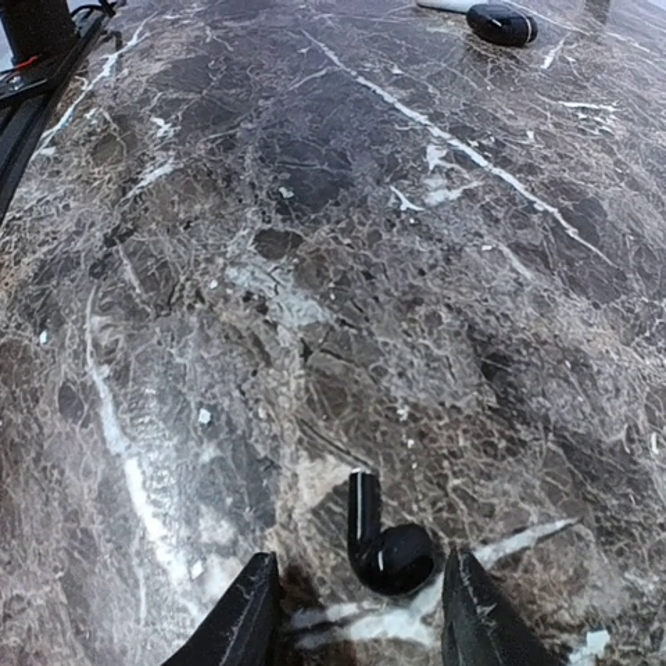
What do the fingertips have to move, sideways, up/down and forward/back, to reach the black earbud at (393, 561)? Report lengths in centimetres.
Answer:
Right: 0.7cm; up: 0.6cm; back: 0.1cm.
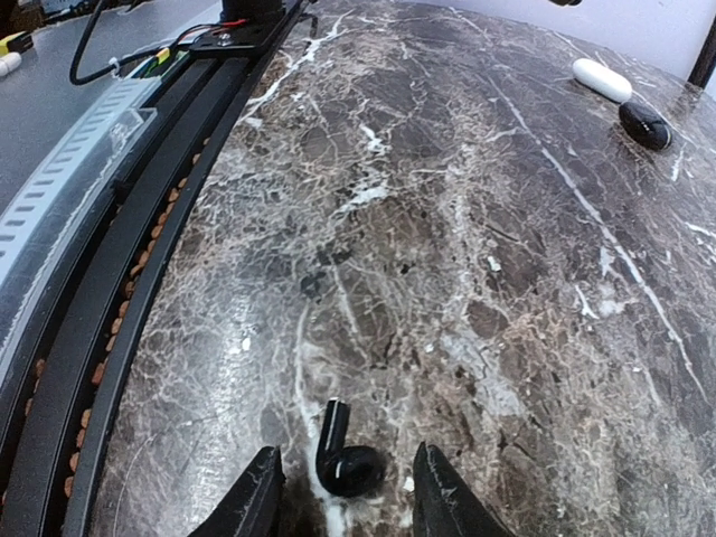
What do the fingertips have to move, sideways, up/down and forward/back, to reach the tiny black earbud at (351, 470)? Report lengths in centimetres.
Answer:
Right: 0.1cm; down: 0.3cm; back: 0.0cm.
